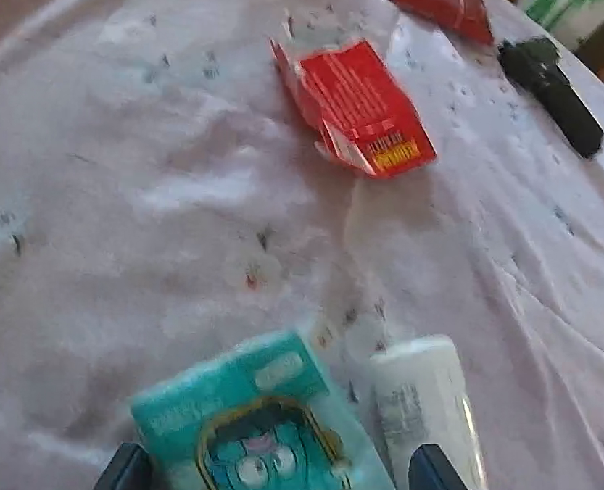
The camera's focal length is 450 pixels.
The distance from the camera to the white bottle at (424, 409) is 12.5 centimetres.
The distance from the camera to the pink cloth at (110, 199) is 14.8 centimetres.
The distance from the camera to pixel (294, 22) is 24.0 centimetres.
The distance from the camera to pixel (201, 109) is 18.3 centimetres.
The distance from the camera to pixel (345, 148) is 18.7 centimetres.
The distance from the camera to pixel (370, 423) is 14.3 centimetres.
